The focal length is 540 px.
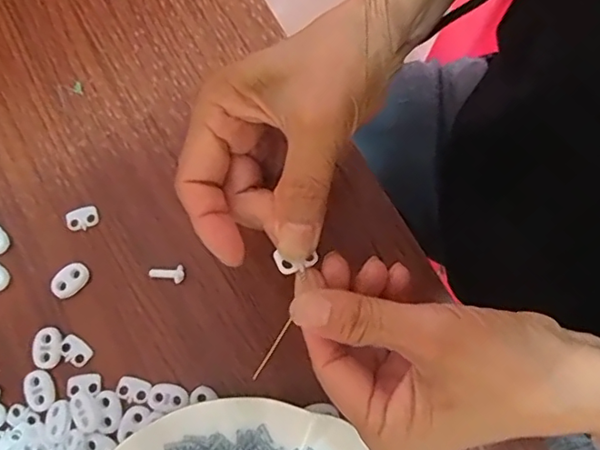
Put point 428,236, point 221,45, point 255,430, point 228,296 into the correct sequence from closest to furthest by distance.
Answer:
1. point 255,430
2. point 228,296
3. point 221,45
4. point 428,236

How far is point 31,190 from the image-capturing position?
1.096 ft

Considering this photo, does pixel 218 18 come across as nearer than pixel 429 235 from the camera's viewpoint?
Yes

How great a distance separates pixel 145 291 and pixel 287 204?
5.18 inches

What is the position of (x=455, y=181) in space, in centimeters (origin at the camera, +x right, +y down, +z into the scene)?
(12.2, -3.4, 42.7)

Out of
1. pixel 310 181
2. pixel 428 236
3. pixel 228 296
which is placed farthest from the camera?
pixel 428 236

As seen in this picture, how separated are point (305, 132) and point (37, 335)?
7.93 inches

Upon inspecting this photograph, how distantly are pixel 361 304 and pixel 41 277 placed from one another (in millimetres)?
203

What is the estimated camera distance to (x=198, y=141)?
9.51 inches

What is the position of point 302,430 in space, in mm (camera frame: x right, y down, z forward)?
(1, 108, 285)

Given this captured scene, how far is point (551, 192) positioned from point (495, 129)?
2.48 inches

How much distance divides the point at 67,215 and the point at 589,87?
36.2 cm

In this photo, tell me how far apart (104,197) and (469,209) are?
26.7 centimetres

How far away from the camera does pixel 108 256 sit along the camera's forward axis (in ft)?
1.056

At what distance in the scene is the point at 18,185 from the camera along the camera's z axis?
0.334 metres

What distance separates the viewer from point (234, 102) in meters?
0.235

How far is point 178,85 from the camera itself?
350 mm

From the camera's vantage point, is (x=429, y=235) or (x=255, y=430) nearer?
(x=255, y=430)

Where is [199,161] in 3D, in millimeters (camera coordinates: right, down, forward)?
(-45, -29, 243)

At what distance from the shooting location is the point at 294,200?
22.9 centimetres

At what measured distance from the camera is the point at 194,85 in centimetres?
35.1

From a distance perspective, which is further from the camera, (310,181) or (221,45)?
(221,45)

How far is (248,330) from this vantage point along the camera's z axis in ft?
1.032
